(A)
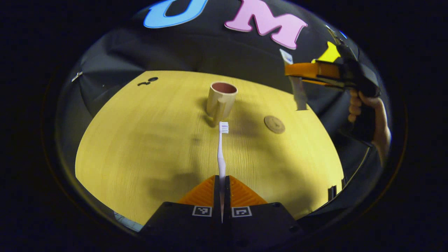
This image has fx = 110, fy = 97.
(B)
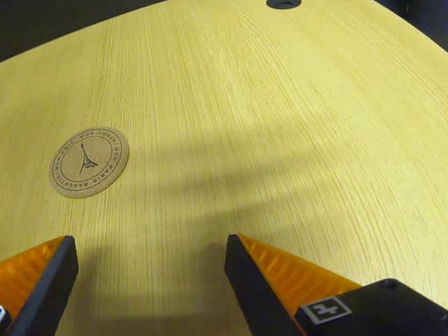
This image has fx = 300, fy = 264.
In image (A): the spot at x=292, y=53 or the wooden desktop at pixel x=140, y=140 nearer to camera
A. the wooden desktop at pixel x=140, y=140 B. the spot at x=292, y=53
A
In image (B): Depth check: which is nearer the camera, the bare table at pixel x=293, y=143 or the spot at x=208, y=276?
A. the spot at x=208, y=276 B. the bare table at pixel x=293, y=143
A
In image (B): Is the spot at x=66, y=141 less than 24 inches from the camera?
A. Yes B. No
A
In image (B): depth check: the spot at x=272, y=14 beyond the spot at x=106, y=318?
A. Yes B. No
A
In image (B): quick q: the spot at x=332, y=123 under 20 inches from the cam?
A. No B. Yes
B
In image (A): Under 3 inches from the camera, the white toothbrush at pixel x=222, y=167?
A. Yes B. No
B
